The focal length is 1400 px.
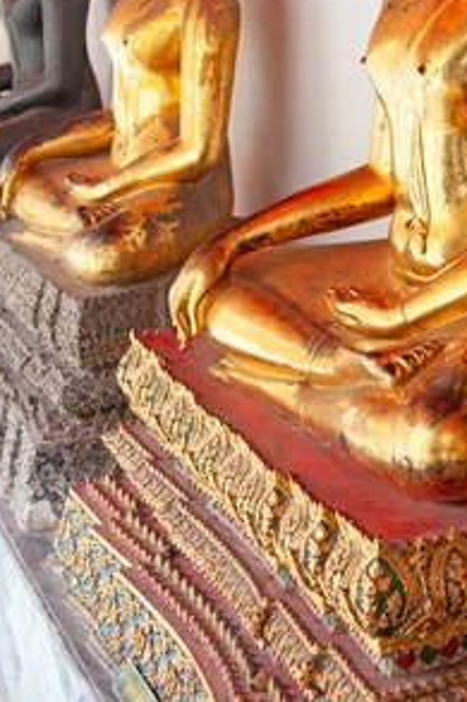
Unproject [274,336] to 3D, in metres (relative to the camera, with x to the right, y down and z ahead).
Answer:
(0.07, -0.02, 2.27)

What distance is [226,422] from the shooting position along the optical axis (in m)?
2.21

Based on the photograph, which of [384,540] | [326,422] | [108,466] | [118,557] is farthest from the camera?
[108,466]

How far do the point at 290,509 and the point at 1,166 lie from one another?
204 cm

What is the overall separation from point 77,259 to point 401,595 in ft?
4.95

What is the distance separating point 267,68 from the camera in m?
3.63

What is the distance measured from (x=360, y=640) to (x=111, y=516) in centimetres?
83

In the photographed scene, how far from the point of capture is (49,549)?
289cm

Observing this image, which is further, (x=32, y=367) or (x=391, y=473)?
(x=32, y=367)

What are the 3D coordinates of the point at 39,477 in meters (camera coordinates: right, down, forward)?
(-0.40, 0.26, 2.97)

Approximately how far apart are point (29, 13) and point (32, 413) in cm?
167

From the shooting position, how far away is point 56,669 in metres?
2.58

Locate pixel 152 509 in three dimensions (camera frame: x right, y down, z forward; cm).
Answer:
(-14, 27, 251)

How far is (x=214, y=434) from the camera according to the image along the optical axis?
2234mm

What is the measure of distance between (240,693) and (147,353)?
28.4 inches

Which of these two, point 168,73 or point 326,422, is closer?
point 326,422

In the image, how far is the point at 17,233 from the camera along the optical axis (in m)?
3.47

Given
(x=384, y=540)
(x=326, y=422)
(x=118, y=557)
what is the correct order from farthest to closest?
(x=118, y=557), (x=326, y=422), (x=384, y=540)

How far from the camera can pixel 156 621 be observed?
2255mm

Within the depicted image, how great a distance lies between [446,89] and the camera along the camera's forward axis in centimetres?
213

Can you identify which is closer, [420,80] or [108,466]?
[420,80]

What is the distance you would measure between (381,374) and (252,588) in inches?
14.5

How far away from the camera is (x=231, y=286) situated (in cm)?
241
